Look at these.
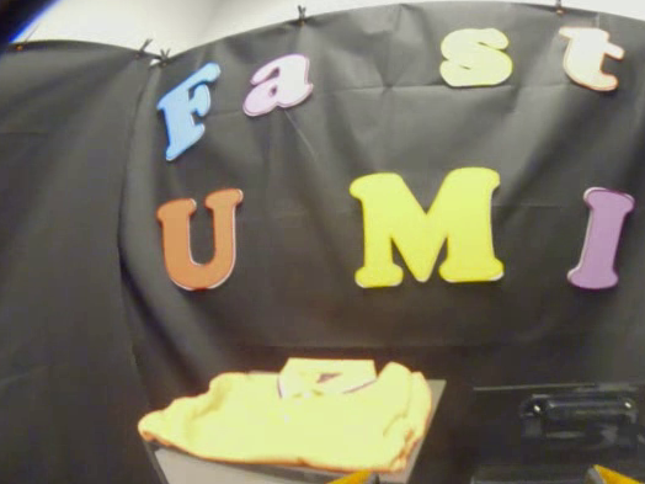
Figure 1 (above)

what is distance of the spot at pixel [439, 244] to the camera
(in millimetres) 951 mm
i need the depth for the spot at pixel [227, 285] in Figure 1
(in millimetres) 1182 mm
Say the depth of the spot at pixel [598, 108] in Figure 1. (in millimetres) 829 mm
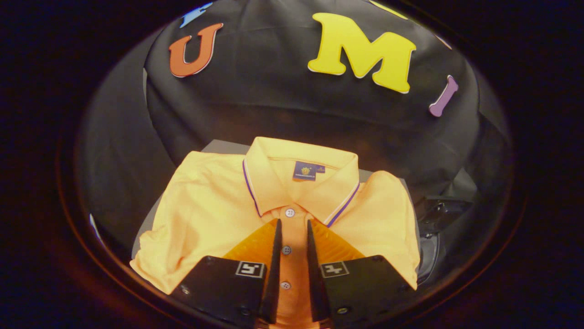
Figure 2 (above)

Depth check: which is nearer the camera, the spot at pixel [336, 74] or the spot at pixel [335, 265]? the spot at pixel [335, 265]
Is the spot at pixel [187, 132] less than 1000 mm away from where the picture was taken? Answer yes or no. yes
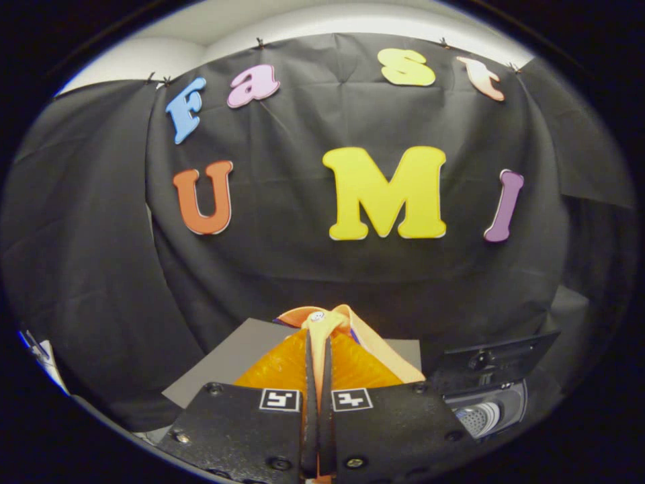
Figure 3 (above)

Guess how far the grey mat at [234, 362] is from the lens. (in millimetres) 299 mm
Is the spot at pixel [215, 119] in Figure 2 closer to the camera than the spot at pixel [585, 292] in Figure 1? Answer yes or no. yes
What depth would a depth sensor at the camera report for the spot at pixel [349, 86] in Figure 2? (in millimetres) 412 mm
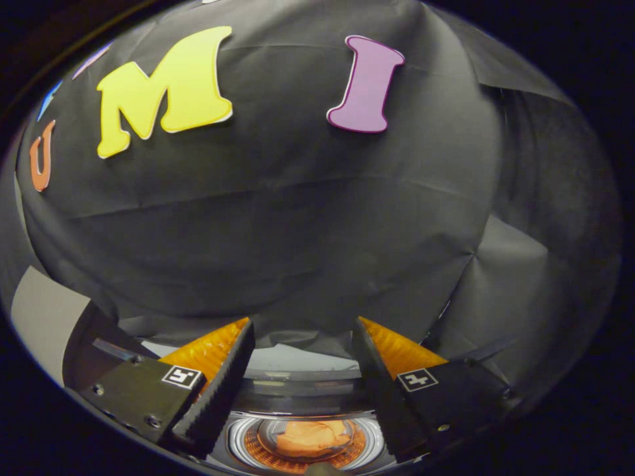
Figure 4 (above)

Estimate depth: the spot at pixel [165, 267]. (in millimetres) 485 mm
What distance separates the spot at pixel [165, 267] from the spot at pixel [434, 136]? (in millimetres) 765 mm
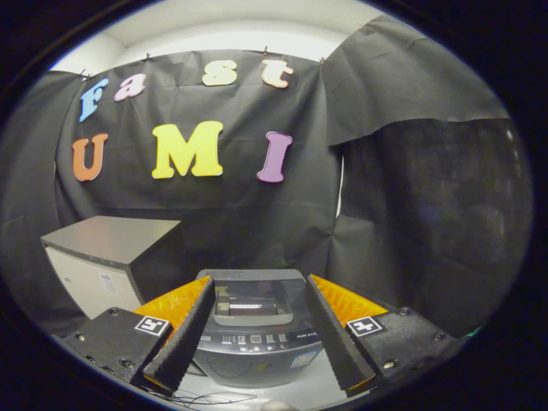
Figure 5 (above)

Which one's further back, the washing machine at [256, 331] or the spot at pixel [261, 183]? the spot at pixel [261, 183]
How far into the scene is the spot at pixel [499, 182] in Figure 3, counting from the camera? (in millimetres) 522 mm
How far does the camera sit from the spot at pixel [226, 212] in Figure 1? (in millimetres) 1185 mm
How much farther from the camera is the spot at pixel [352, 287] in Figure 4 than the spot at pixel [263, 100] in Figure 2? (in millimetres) 85 mm
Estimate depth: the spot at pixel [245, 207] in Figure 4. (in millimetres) 439 mm
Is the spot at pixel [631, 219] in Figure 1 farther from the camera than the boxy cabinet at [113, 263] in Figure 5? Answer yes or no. yes
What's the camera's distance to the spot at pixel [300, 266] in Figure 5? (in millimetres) 893 mm
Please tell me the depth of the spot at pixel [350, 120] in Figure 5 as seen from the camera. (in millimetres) 701 mm
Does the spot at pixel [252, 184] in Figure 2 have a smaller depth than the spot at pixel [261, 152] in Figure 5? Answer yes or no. yes
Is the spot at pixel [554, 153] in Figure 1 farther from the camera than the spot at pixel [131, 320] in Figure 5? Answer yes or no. yes
